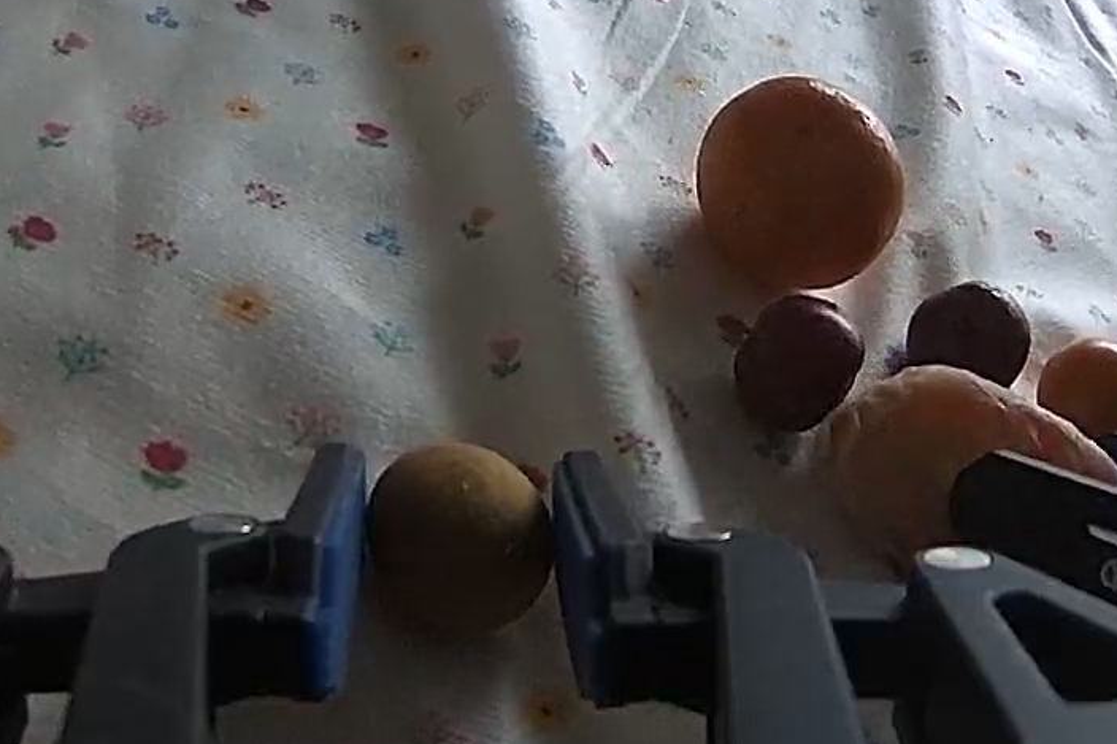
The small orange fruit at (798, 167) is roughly 1.6 inches across.
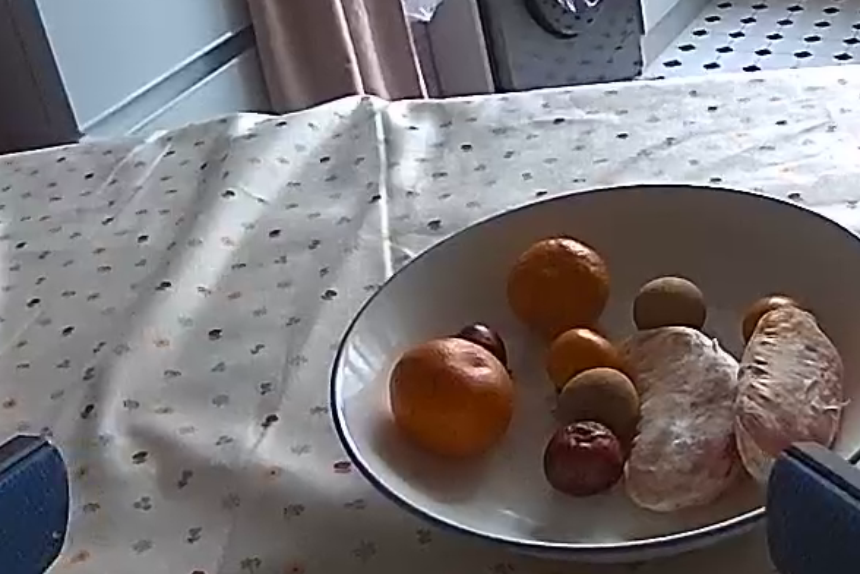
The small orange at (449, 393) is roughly 1.7 inches across.
